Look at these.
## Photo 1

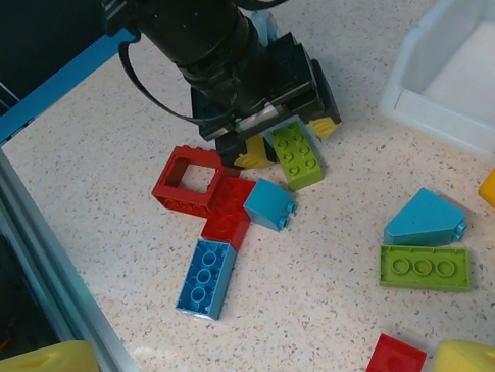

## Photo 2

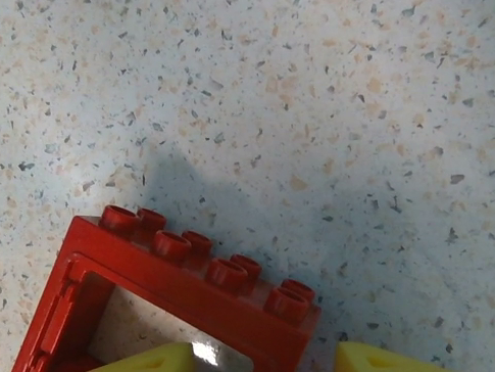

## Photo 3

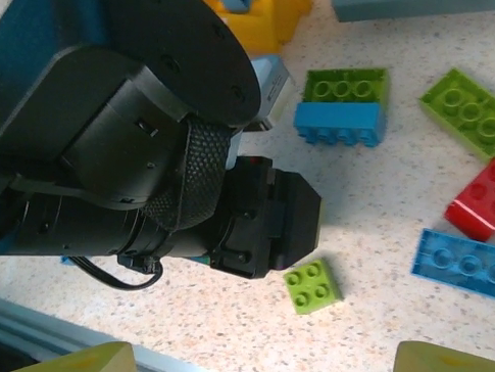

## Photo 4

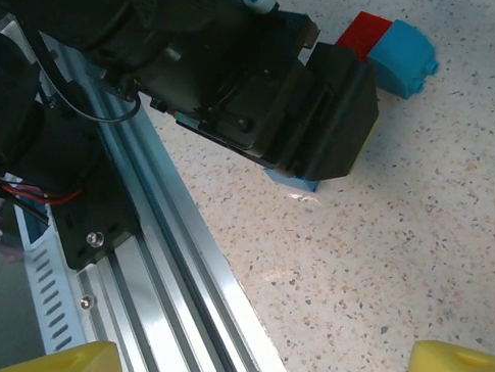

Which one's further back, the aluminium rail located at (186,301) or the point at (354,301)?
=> The aluminium rail located at (186,301)
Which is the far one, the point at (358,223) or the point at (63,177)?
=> The point at (63,177)
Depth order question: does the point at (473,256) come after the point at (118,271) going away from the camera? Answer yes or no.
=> No
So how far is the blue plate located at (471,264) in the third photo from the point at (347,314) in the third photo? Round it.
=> About 9 cm
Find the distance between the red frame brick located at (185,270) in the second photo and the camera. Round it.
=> About 9 cm
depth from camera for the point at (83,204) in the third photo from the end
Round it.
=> About 13 cm
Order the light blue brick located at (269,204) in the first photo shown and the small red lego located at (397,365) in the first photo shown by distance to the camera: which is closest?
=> The small red lego
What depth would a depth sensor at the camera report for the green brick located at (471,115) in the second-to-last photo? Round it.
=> About 27 cm
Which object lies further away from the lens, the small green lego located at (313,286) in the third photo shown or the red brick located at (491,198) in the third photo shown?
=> The small green lego
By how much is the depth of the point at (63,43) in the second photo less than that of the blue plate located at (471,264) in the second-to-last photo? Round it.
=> 10 cm
